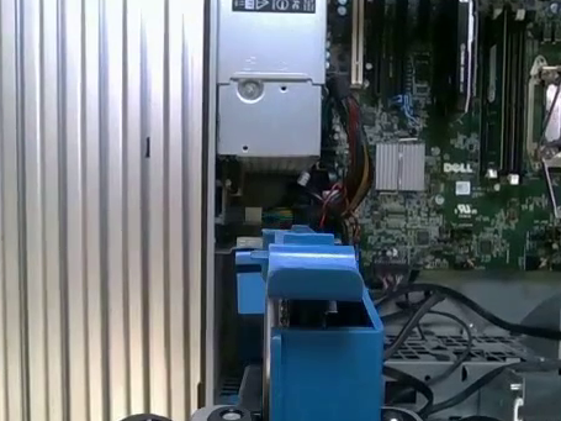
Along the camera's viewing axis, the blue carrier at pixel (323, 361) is 9.8 centimeters out.
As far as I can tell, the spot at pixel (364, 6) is 44.5 centimeters from the camera.
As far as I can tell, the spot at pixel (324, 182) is 43.3 centimeters from the camera.
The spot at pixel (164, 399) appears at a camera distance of 45.9 centimeters.
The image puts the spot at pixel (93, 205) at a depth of 46.3 centimeters.
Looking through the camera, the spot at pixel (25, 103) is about 46.0 centimeters away.
